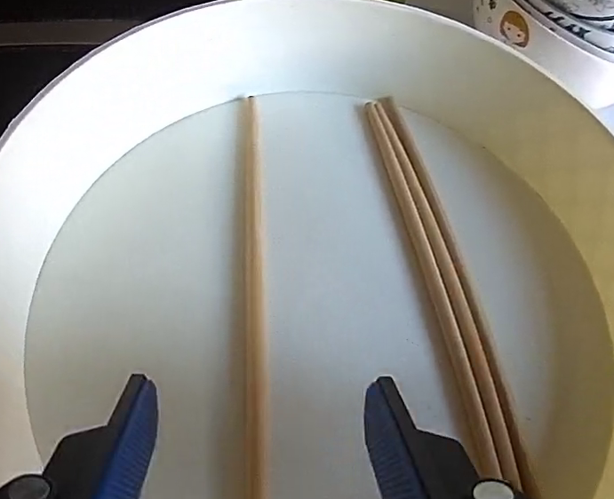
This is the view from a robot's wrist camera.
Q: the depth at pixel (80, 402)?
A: 18.4 centimetres
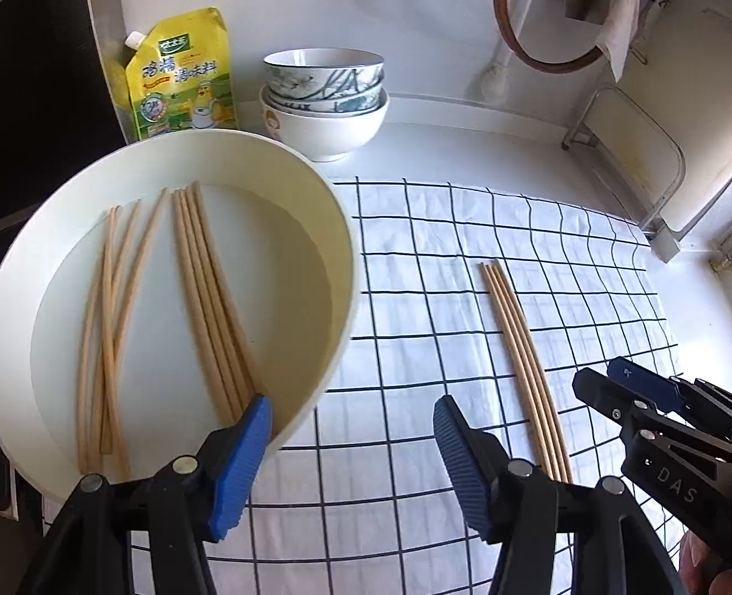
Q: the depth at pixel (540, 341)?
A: 27.3 centimetres
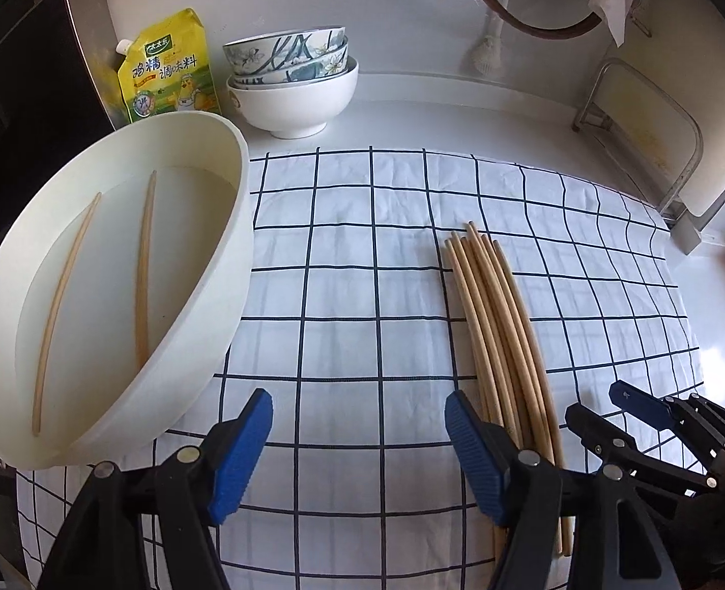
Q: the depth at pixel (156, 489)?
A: 5.5 centimetres
